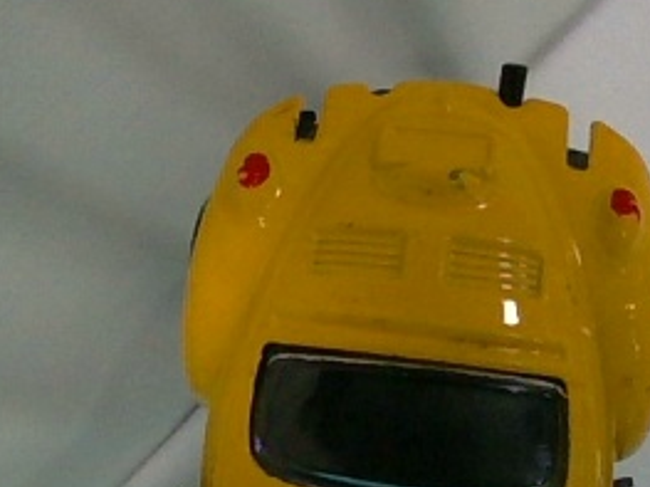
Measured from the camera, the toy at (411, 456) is 82 mm away.
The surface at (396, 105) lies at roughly 94 mm from the camera.
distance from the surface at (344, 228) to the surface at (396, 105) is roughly 14 mm
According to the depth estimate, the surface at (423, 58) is 329 mm from the camera.
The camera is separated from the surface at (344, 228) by 88 mm.
